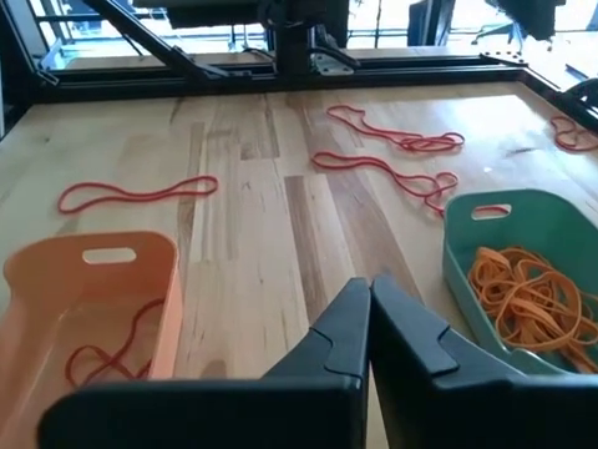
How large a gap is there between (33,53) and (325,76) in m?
0.380

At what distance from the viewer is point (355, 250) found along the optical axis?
0.342m

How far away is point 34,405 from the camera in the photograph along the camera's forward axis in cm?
24.6

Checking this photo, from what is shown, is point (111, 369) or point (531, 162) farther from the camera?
point (531, 162)

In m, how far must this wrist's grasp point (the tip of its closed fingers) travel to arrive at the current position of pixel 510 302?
0.198

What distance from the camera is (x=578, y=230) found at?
0.280m

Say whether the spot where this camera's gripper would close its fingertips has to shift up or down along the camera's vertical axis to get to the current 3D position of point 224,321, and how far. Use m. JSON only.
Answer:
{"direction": "down", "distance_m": 0.049}

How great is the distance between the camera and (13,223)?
378 mm

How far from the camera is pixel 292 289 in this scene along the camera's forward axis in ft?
1.021

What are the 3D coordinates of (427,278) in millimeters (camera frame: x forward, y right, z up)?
(315, 103, -43)

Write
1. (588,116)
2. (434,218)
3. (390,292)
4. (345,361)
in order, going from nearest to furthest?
(345,361), (390,292), (434,218), (588,116)

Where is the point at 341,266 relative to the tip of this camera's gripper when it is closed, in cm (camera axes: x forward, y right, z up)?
(22.0, 1.6, -1.5)

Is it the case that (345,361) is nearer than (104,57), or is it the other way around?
(345,361)

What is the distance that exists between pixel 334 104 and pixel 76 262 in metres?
0.395

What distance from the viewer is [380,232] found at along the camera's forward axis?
357 millimetres

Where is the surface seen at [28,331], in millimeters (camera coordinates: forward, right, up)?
(266, -168, -67)

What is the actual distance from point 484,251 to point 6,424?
0.316m

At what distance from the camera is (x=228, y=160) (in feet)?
1.489

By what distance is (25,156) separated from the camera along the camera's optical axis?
468 millimetres

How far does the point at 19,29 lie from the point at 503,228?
59.3cm

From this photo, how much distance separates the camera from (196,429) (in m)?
0.036

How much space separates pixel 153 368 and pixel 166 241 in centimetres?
9.1

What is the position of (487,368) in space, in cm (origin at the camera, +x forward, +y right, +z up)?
(5.8, 2.8, -2.2)

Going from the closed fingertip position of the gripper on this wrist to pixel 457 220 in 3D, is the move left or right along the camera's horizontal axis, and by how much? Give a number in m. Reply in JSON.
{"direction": "right", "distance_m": 0.102}

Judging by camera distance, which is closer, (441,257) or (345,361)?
(345,361)

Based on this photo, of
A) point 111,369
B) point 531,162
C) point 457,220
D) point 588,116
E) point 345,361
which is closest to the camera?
point 345,361

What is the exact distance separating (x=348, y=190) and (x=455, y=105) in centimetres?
26.8
